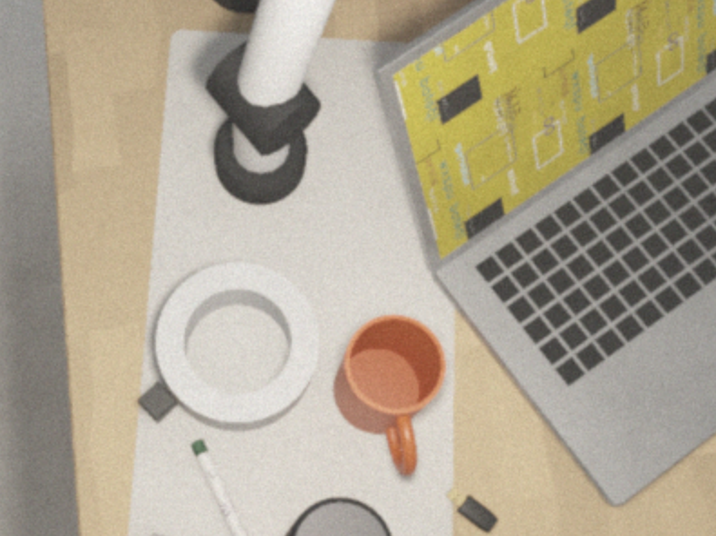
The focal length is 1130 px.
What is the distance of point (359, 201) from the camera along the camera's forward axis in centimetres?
87.6

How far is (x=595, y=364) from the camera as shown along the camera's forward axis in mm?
846

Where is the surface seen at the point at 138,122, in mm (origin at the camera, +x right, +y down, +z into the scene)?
(-172, -115, 877)

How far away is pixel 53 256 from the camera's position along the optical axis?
150.7 cm

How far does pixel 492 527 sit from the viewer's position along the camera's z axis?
80.8 centimetres

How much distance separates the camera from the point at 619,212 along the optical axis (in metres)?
0.881

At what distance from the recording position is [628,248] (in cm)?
87.5

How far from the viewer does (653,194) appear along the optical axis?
0.888 metres

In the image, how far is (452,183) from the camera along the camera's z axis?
808 mm

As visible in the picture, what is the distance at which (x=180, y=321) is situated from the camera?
78.7 cm
